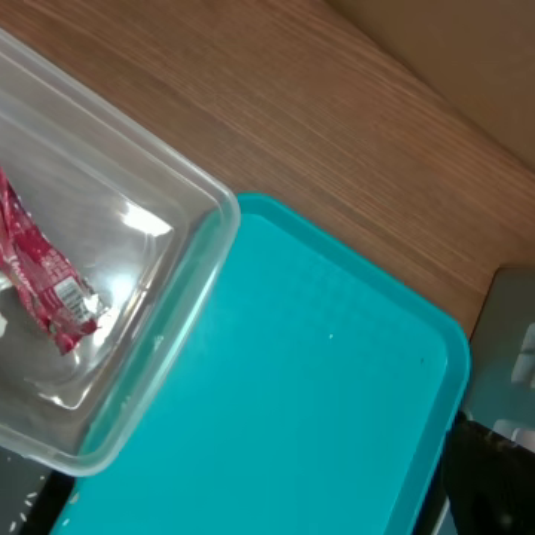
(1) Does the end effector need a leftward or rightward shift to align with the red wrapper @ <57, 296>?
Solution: Left
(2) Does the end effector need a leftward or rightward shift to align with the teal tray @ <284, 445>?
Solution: Right
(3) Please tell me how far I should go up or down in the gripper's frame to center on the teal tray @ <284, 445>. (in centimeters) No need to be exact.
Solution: 24 cm down
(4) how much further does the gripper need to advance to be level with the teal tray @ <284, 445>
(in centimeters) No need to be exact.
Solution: 23 cm
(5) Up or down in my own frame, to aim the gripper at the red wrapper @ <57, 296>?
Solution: Down
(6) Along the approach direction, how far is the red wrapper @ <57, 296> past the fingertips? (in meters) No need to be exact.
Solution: 0.21 m
